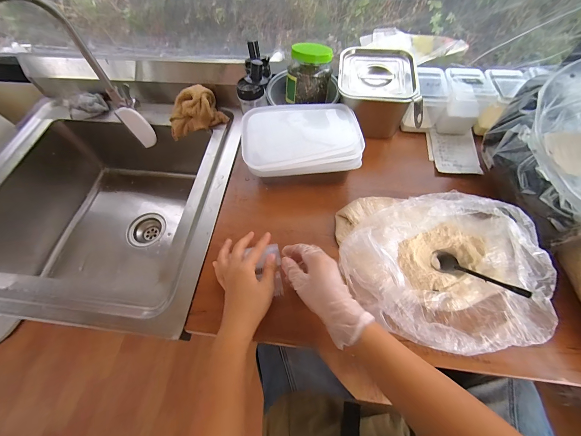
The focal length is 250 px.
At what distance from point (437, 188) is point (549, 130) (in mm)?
209

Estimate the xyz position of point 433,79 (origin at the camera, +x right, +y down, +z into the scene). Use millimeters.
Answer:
(319, -309, 567)

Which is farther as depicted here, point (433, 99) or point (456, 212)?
point (433, 99)

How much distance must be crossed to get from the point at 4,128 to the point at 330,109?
884mm

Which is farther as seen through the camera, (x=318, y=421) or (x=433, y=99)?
(x=433, y=99)

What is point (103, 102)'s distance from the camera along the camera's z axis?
0.693 metres

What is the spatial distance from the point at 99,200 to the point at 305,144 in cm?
74.6

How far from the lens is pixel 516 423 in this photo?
492 millimetres

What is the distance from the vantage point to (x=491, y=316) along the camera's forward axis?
355mm

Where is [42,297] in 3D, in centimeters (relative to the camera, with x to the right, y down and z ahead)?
(-43.3, 13.7, 44.4)

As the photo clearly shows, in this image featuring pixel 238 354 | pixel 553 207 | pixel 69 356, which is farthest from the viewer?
pixel 69 356

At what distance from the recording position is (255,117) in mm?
513

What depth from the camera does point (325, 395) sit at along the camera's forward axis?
1.673ft

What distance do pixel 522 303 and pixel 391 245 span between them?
0.647 ft

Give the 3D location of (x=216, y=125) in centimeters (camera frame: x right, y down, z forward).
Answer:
(-19.3, -24.1, 66.1)

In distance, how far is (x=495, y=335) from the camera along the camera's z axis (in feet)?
1.138

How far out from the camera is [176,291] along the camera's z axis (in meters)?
0.447

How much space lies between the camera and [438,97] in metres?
0.552

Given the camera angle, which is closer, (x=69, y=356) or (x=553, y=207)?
(x=553, y=207)

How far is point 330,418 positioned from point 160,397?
1.051m

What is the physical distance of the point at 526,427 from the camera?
487 millimetres

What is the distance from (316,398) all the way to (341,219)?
357mm

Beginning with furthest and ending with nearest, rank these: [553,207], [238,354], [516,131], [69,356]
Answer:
[69,356] → [516,131] → [553,207] → [238,354]
